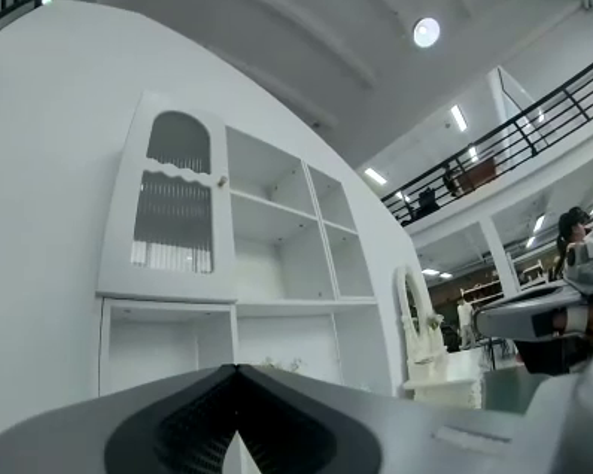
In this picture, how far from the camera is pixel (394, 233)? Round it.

Close to 223 cm.

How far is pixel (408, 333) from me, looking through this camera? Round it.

147 cm or so.

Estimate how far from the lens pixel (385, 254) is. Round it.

It's roughly 181 cm from the lens.

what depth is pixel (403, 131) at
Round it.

I'd estimate 465 cm.

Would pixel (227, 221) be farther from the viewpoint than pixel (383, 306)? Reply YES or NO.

NO.

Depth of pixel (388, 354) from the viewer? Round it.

Estimated at 84 cm.

